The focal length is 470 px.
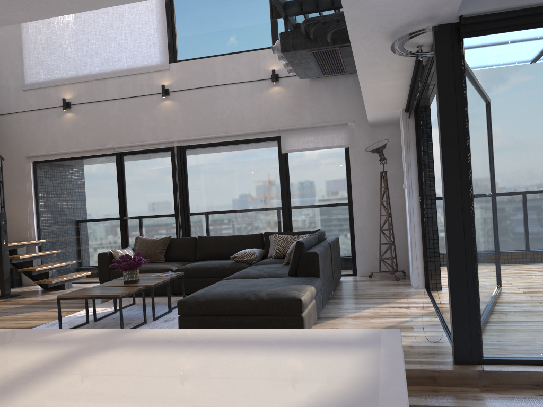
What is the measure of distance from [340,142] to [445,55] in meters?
3.69

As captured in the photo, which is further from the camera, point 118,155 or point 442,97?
point 118,155

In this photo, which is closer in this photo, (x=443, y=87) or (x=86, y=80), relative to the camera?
(x=443, y=87)

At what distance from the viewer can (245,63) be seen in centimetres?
682

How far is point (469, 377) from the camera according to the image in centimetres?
273

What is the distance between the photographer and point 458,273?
2.82 meters

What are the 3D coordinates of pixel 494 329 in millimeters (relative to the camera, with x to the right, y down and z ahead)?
(1336, 711, 2818)

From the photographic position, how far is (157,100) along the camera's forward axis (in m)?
7.16

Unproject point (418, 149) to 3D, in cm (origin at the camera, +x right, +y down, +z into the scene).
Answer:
(167, -70, 533)

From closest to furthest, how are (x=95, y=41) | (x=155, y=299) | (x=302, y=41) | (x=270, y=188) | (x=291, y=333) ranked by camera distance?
1. (x=291, y=333)
2. (x=302, y=41)
3. (x=155, y=299)
4. (x=270, y=188)
5. (x=95, y=41)

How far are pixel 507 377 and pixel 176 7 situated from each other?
21.7 feet

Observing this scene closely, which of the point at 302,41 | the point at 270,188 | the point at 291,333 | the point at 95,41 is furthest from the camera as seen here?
the point at 95,41

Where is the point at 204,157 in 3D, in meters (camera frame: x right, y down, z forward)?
(-1.00, -0.81, 7.09)

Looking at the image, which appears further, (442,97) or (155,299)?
(155,299)

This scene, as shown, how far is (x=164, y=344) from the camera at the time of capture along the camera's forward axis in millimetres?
1115

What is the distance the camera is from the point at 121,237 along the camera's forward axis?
7412 mm

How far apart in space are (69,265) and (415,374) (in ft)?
20.5

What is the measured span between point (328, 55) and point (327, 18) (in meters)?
0.75

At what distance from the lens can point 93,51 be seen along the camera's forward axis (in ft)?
24.3

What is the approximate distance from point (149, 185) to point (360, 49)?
4876 millimetres

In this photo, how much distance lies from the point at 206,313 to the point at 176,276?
161cm

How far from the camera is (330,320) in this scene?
13.5 ft

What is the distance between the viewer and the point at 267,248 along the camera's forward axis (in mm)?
6257
